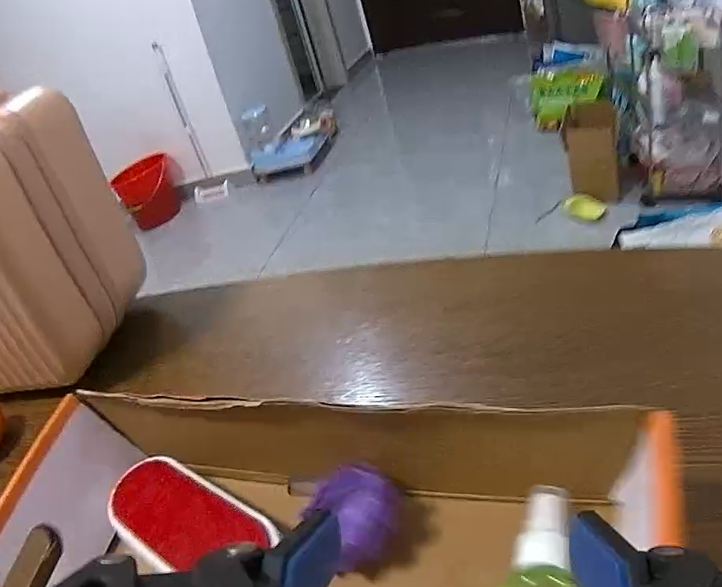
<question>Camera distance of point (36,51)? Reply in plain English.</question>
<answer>I'd estimate 2.6 meters.</answer>
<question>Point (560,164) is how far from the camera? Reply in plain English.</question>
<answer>It's 2.2 meters away.</answer>
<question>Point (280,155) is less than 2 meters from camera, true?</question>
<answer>no</answer>
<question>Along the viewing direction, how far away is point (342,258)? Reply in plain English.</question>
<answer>It's roughly 2.1 meters from the lens.</answer>
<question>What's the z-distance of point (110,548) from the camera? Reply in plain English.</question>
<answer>0.3 meters, roughly.</answer>
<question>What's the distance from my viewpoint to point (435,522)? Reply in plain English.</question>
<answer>Point (435,522) sits about 0.3 meters away.</answer>
